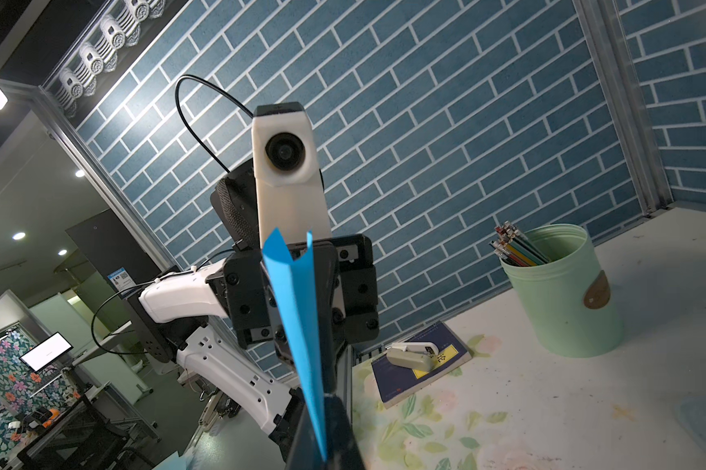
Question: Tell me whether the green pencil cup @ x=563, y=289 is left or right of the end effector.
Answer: Right.

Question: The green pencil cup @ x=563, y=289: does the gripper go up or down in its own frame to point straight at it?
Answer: Down.

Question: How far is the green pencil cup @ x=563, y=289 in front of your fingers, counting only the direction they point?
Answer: 0.250 m.

